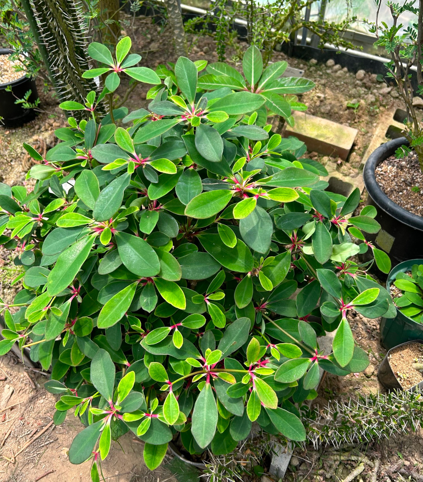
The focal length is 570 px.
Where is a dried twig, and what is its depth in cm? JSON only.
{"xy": [34, 438], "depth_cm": 123.9}
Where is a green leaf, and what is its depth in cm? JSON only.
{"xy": [204, 417], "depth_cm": 83.2}
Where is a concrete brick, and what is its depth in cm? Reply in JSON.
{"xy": [322, 134], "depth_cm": 173.9}
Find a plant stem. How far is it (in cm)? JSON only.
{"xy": [289, 335], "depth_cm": 93.4}
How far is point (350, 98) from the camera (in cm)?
192.1
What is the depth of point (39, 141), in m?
1.714
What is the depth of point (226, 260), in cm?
86.9
